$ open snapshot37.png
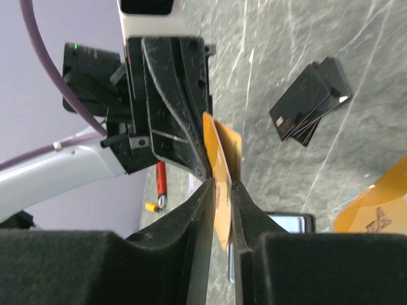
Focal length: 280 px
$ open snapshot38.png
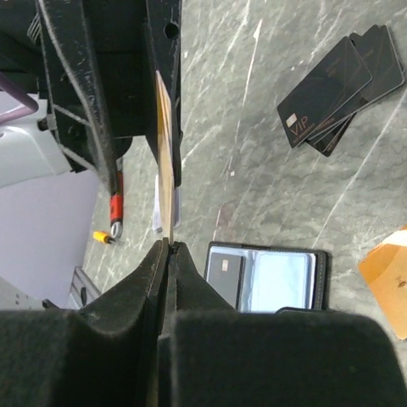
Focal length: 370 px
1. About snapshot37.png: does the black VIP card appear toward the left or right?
right
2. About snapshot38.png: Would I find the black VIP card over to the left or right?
right
